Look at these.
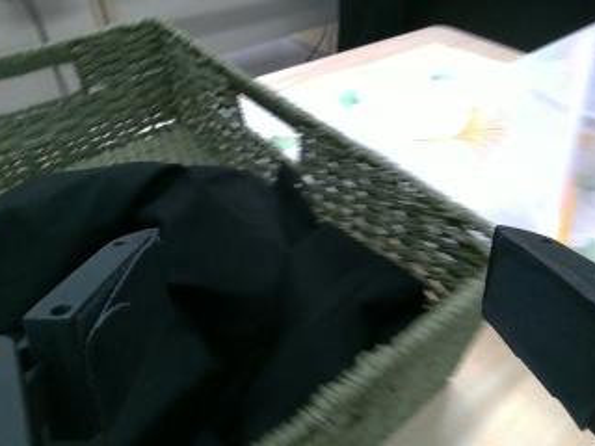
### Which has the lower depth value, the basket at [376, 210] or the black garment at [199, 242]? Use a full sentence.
Between the black garment at [199, 242] and the basket at [376, 210], the nearer to the camera turns out to be the black garment.

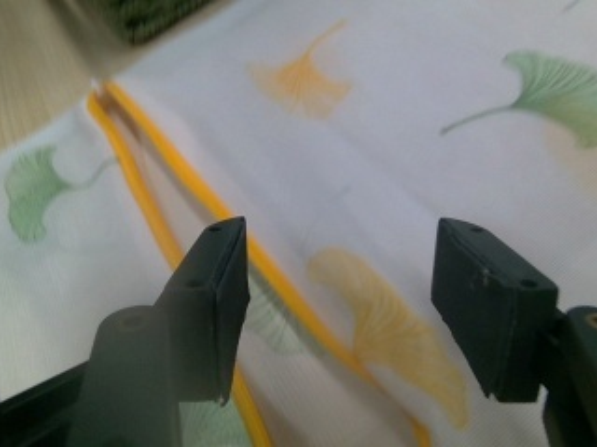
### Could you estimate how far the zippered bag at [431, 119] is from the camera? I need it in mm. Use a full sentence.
The camera is separated from the zippered bag at [431, 119] by 155mm.

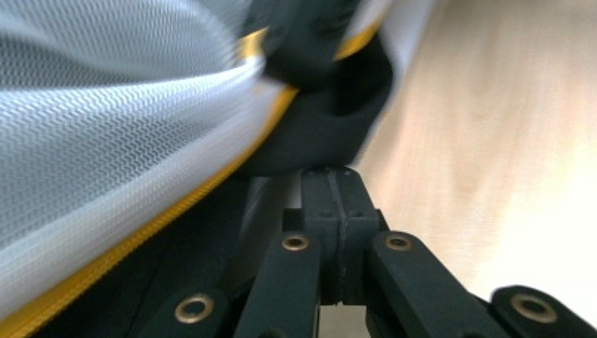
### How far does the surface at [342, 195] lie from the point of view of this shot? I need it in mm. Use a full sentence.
The distance between the camera and the surface at [342, 195] comes out to 90mm.

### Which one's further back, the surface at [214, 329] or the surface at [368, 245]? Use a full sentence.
Of the surface at [214, 329] and the surface at [368, 245], the one with the larger depth is the surface at [368, 245].

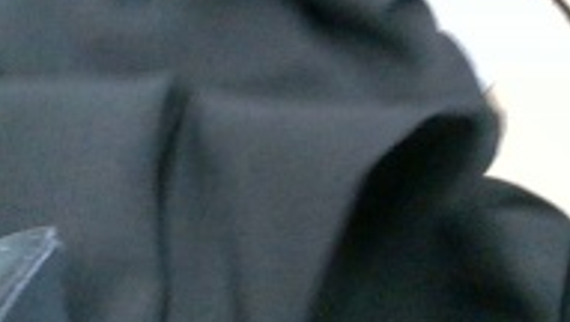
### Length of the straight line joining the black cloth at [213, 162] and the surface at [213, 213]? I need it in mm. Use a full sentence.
Taking depth into account, the black cloth at [213, 162] and the surface at [213, 213] are 12mm apart.

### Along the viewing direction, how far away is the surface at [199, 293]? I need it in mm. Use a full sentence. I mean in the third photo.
Seen from the camera, the surface at [199, 293] lies at a depth of 60mm.

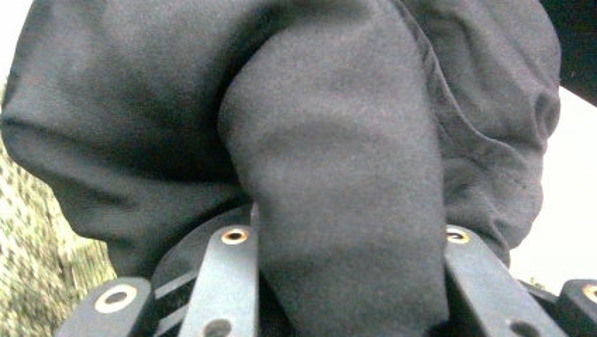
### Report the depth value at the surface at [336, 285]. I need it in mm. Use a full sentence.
From the lens, the surface at [336, 285] is about 65mm away.

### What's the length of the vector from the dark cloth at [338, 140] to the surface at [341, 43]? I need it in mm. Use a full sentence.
The distance separating the dark cloth at [338, 140] and the surface at [341, 43] is roughly 24mm.

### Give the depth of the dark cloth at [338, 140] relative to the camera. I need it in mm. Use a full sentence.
Relative to the camera, the dark cloth at [338, 140] sits at a depth of 70mm.

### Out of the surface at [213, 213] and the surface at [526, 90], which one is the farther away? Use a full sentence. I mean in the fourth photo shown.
Out of the surface at [213, 213] and the surface at [526, 90], the one further from the camera is the surface at [526, 90].

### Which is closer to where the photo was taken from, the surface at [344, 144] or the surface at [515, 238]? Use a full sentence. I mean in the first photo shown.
Looking at the surface at [344, 144] and the surface at [515, 238], what sits nearer the lens is the surface at [515, 238].

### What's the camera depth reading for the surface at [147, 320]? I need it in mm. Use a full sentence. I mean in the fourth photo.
The surface at [147, 320] appears at a camera distance of 141mm.

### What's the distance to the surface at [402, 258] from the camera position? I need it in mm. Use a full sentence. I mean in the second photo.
The camera is separated from the surface at [402, 258] by 131mm.

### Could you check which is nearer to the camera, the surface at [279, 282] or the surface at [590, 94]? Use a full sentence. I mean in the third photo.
Depth-wise, of the surface at [279, 282] and the surface at [590, 94], the nearer is the surface at [279, 282].

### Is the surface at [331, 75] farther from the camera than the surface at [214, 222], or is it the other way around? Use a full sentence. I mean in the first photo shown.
Between the surface at [331, 75] and the surface at [214, 222], the greater distance from the camera belongs to the surface at [331, 75].

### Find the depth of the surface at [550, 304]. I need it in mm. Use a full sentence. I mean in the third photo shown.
The distance between the camera and the surface at [550, 304] comes out to 56mm.

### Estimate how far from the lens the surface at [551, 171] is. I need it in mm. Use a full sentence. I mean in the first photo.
The surface at [551, 171] sits 263mm from the camera.

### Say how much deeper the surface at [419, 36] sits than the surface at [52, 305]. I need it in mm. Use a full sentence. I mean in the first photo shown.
From the viewpoint, the surface at [419, 36] is farther than the surface at [52, 305] by approximately 607mm.

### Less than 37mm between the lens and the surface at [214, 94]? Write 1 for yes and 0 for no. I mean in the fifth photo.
0

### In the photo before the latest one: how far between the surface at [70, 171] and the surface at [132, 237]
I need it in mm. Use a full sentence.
Taking depth into account, the surface at [70, 171] and the surface at [132, 237] are 22mm apart.

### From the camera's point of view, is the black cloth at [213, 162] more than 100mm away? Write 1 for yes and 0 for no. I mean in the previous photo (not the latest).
1

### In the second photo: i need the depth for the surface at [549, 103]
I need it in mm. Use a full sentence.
Looking through the camera, the surface at [549, 103] is about 146mm away.

